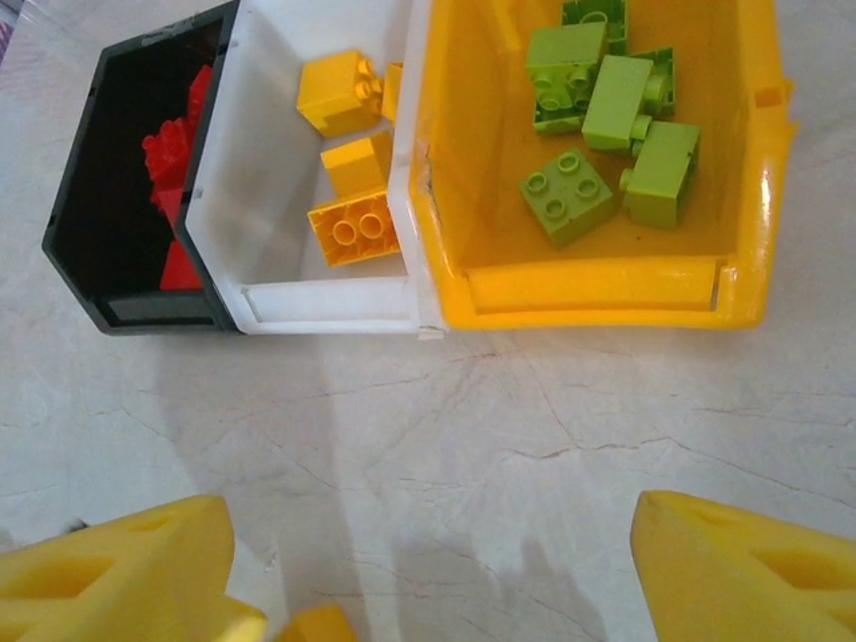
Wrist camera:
- To reach the lime-green studded plastic brick at [569, 199], which way would the orange-yellow bin at [700, 274] need to slide across the image, right or left?
- left
- For the lime green brick at [566, 54] to end up at the orange-yellow bin at [700, 274], does it shift right or left?
- right
- With respect to the picture, does the lime green brick at [566, 54] head down or up to reach the lime-green studded plastic brick at [569, 199]?
- down
- To head to the lime green brick at [566, 54], should the orange-yellow bin at [700, 274] move down or up in the image?
- up
